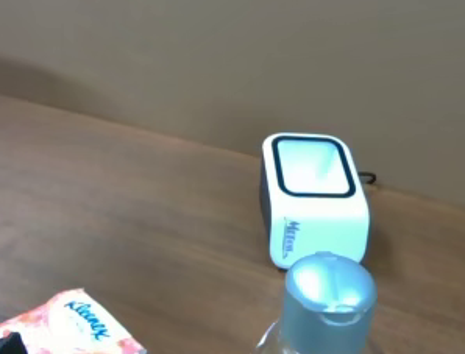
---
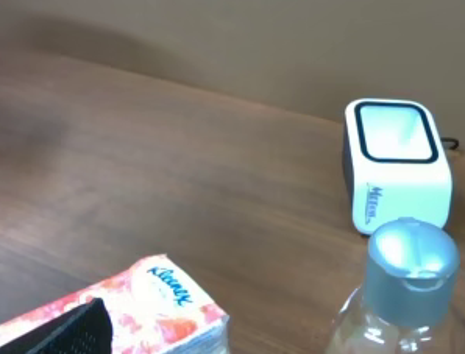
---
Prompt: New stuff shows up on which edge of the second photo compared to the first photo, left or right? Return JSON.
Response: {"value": "left"}

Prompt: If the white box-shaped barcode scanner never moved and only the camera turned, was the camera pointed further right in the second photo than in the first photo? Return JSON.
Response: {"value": "no"}

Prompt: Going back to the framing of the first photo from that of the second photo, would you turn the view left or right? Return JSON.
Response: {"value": "right"}

